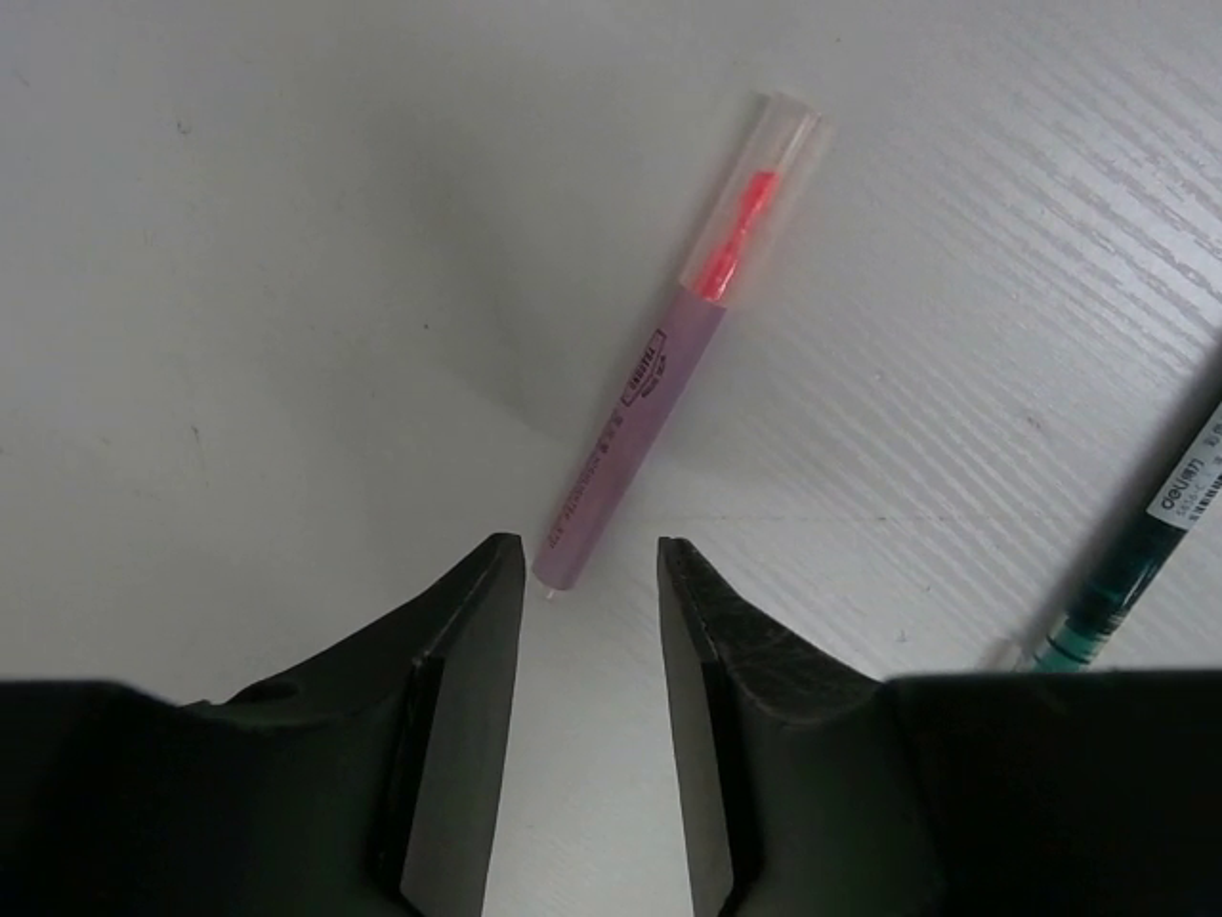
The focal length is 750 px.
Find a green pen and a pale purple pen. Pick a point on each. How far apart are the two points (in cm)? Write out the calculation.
Green pen: pixel (1131, 564), depth ≈ 14.7 cm
Pale purple pen: pixel (770, 170), depth ≈ 14.6 cm
Gap in the image plane ≈ 10.6 cm
Depth gap = 14.7 − 14.6 = 0.1 cm
Straight-line distance = √(gap in the image plane² + depth gap²) = √(10.6² + 0.1²) = 10.6 cm
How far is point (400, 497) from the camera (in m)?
0.19
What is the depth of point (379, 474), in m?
0.19
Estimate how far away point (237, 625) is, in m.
0.22
